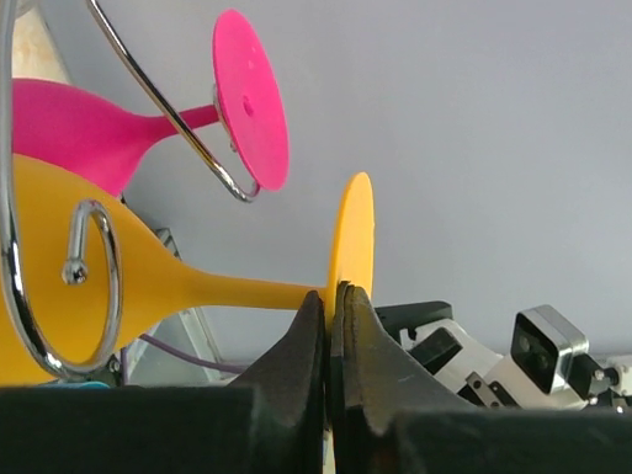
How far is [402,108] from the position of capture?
634 mm

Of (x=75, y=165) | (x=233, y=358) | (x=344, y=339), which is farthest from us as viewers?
(x=233, y=358)

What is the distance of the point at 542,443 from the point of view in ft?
0.105

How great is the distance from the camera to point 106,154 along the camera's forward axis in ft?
0.766

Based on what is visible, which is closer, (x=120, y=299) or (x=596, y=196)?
(x=120, y=299)

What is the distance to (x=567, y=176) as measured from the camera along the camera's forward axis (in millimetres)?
643

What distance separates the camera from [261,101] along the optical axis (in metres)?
0.239

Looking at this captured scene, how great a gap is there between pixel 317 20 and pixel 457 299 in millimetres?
440

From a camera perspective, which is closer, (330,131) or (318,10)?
(318,10)

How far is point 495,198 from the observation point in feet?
2.229

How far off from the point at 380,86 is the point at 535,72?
0.573 ft

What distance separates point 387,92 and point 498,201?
20.4cm

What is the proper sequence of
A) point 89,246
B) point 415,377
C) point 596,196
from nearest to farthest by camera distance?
point 415,377, point 89,246, point 596,196

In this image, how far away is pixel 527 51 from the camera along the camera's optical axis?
569 millimetres

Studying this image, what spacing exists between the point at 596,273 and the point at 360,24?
18.22 inches

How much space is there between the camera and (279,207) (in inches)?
29.51

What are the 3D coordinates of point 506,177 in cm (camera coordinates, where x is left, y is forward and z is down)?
(-24.1, 66.0, -7.5)

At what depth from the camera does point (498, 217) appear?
69.3 cm

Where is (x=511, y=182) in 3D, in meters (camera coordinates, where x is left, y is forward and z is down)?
(-0.248, 0.661, -0.069)

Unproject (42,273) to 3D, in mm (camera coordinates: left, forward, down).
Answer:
(73, 145, 10)

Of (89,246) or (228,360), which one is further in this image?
(228,360)

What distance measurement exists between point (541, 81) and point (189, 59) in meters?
0.414

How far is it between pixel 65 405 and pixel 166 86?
690 millimetres
